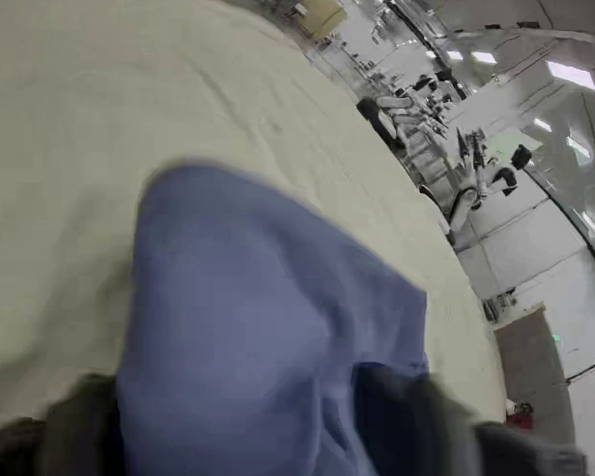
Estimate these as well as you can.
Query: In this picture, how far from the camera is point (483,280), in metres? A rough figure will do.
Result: 2.80 metres
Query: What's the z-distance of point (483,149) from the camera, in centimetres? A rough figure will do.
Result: 203 centimetres
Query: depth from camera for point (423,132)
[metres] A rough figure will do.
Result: 4.30 metres
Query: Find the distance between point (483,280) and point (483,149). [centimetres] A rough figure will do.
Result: 160 centimetres
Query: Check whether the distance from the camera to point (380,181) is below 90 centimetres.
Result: yes
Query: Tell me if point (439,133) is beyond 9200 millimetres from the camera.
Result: no
